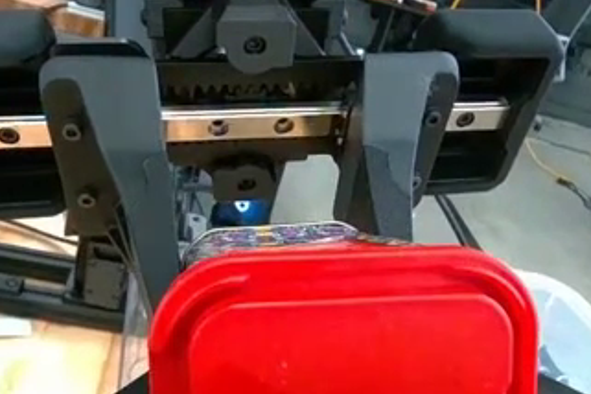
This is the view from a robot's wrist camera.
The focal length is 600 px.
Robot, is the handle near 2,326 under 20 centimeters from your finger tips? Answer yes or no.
No

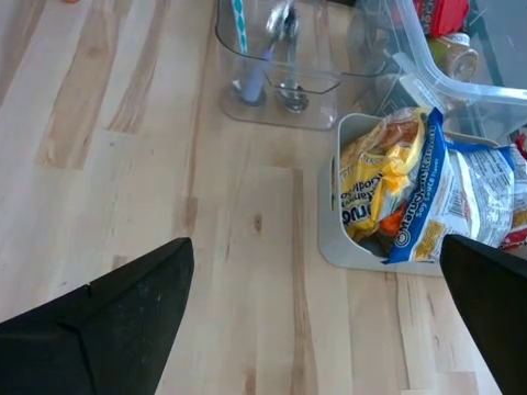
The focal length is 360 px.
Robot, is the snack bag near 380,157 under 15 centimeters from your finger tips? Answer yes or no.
No

